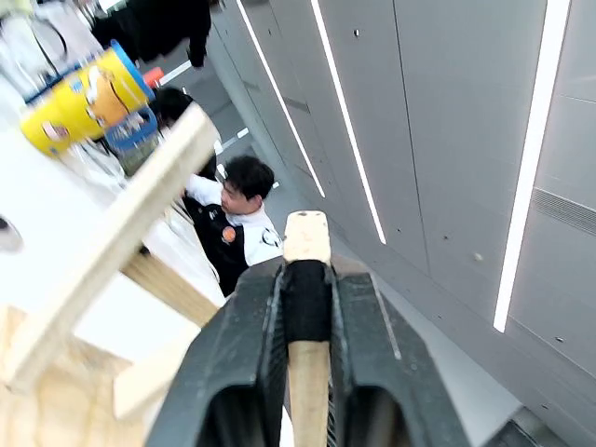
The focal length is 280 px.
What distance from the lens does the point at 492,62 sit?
6.025 feet

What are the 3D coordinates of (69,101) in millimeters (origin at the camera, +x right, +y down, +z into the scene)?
(-381, -231, 455)

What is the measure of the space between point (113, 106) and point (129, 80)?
53 mm

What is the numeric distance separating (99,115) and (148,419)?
47.8cm

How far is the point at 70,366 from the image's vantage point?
227 millimetres

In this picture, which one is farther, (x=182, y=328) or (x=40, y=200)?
(x=182, y=328)

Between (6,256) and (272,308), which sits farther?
(6,256)

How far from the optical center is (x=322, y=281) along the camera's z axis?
0.079 meters

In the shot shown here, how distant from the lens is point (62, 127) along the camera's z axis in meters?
0.466

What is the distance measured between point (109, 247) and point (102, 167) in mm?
638

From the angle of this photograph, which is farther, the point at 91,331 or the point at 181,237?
the point at 181,237

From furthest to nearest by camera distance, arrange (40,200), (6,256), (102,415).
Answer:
1. (40,200)
2. (6,256)
3. (102,415)

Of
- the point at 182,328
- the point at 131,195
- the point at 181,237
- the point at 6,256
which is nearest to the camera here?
the point at 131,195

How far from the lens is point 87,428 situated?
0.206m

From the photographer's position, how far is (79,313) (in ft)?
0.618

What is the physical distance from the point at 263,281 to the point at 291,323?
14 millimetres

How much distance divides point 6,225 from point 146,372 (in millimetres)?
222

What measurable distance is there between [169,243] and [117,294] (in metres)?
0.365

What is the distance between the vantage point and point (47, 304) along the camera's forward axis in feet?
0.603

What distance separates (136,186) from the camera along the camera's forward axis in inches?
7.43

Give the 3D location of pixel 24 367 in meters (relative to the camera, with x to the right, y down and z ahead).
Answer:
(-0.182, 0.080, 0.181)

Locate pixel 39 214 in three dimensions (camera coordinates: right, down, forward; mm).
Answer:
(-342, -38, 363)

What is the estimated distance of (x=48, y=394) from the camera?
0.198m
